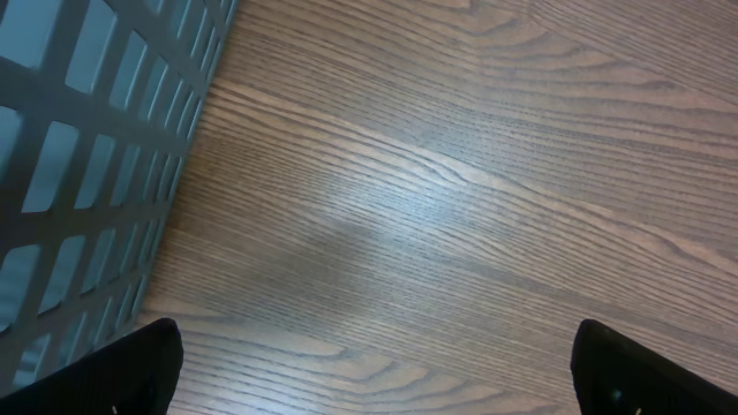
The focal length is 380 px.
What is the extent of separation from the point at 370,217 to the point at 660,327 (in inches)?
10.32

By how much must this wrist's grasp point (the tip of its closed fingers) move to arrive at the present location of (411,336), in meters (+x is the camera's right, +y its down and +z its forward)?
(0.032, 0.065, 0.194)

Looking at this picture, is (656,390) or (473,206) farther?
(473,206)

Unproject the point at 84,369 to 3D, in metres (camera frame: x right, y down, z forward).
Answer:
(-0.052, 0.029, 0.067)

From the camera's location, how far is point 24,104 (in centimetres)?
9.2

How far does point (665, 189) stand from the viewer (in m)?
0.309

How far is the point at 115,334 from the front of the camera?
0.729 feet

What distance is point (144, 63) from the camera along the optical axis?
148 millimetres

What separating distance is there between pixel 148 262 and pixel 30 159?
0.163 metres

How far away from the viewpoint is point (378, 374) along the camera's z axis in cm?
28.8

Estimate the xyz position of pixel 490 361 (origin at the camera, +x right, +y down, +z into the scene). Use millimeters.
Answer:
(95, 122, 297)

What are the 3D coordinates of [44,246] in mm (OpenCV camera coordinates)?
(-105, 12, 119)

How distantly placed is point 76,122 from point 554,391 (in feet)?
1.155

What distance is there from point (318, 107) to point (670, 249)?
312mm

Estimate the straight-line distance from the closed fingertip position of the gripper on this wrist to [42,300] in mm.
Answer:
117

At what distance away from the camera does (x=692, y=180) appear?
1.023 ft

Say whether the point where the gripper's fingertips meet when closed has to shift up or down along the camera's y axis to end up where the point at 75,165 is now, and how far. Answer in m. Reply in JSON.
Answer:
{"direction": "up", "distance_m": 0.048}

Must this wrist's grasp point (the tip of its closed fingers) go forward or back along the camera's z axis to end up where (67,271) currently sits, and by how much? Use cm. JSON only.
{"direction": "forward", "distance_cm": 4.3}

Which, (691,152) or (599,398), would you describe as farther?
(691,152)

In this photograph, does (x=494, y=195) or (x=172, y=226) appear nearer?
(x=172, y=226)

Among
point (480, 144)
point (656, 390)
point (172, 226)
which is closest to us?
point (656, 390)

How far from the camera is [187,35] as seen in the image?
182 mm

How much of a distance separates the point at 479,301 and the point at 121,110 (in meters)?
0.261

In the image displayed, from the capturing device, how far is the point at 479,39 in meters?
0.290

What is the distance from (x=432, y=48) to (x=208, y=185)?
0.197 m

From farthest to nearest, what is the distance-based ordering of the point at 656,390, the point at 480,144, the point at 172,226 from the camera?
the point at 480,144 > the point at 172,226 > the point at 656,390

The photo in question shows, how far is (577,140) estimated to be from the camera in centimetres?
30.0
